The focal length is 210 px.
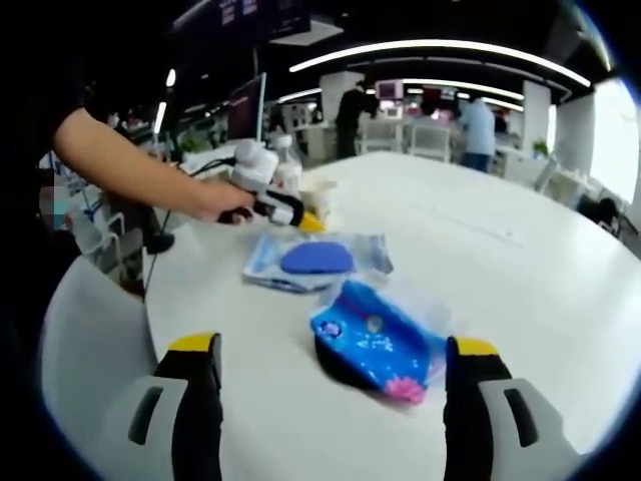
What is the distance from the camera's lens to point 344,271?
0.296m

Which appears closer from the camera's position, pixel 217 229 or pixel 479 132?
pixel 217 229

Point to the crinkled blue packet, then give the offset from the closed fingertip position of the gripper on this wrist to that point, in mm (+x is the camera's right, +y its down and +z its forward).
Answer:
[379,341], offset (35, 36, 53)

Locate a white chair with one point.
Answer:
(85, 341)

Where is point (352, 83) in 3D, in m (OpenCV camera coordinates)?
(0.561, -4.021, 4.197)

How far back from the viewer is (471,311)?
0.723ft

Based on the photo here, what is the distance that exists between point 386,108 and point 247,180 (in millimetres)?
3590

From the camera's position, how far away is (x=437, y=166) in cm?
79.0

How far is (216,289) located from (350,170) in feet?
2.073

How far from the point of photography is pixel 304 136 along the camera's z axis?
4.089m

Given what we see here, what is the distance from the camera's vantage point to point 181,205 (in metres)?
0.252

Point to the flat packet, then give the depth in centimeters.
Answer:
(315,259), 32.0 centimeters

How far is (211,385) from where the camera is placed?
0.061 meters

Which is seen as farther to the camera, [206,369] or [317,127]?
[317,127]

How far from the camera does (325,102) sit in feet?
14.958

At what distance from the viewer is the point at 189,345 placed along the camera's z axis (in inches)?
3.11

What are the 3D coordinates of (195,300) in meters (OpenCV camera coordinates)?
(-0.207, 0.087, 0.272)

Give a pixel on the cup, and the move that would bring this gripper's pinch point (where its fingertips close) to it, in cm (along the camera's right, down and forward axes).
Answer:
(323, 197), offset (-2.3, -13.7, 24.5)

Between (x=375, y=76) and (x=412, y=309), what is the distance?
582.7cm

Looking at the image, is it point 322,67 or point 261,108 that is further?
point 322,67

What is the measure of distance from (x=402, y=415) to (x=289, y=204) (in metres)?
0.351
